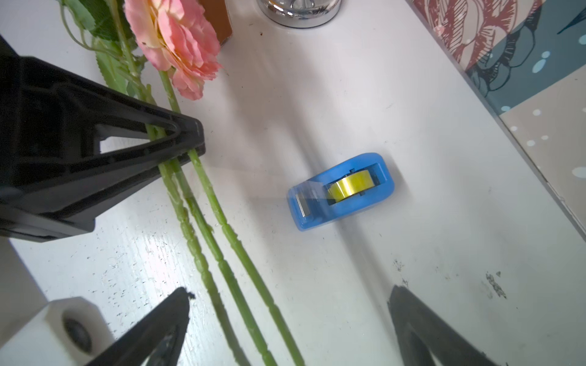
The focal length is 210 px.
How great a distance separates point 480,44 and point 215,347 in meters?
0.545

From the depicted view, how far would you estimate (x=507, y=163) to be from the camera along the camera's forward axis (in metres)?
0.293

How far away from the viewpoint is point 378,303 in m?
0.243

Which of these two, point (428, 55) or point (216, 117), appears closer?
point (216, 117)

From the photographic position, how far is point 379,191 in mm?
224

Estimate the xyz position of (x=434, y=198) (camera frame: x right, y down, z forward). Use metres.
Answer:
(0.193, 0.022, 0.277)

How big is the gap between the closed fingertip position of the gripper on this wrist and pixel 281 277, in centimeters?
16.1

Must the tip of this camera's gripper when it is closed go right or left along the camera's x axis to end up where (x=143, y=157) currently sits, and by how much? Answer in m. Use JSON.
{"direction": "left", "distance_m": 0.079}

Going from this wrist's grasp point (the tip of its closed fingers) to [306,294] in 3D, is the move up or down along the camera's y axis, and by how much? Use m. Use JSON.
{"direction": "down", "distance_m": 0.075}

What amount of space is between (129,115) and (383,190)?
0.227 metres

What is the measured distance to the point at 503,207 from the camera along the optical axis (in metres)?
0.277

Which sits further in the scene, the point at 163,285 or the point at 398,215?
the point at 398,215

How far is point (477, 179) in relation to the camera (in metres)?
0.286

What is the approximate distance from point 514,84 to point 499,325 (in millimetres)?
315

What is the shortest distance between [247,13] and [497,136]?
42.7 centimetres

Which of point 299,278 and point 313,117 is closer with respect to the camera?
point 299,278

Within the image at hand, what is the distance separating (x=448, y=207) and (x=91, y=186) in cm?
35.5

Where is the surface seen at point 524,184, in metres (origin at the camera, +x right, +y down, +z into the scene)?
(0.327, 0.005, 0.287)

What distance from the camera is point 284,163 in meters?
0.280

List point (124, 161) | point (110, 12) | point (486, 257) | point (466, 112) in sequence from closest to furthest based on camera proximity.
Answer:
1. point (124, 161)
2. point (110, 12)
3. point (486, 257)
4. point (466, 112)

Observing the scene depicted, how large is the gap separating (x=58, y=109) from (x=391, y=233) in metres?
0.308

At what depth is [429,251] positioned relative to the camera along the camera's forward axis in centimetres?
26.0

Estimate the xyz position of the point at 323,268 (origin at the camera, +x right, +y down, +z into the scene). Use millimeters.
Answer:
(39, 100, 250)

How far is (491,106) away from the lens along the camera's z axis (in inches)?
13.36

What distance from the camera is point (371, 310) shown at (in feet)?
0.790

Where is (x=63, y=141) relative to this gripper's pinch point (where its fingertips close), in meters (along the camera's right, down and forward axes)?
(-0.110, -0.068, 0.003)

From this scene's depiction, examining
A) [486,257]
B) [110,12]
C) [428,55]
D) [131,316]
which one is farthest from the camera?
[428,55]
